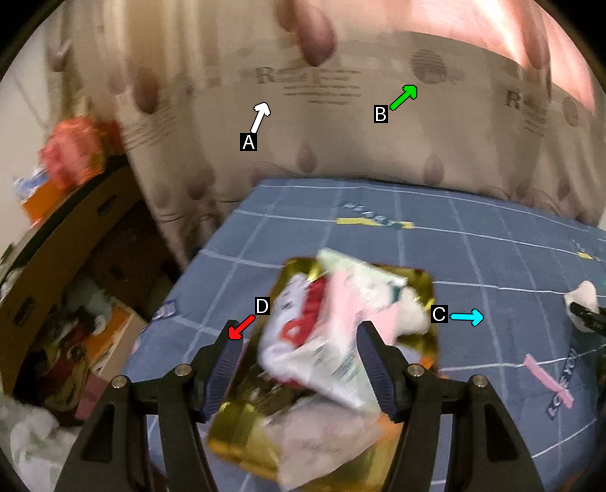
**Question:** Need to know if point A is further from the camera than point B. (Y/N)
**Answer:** Y

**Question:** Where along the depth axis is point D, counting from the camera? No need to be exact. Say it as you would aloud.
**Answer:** Ten centimetres

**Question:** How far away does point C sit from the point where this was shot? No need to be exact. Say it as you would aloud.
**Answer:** Twenty-two centimetres

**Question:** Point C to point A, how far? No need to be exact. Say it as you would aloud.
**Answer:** Fifty-five centimetres

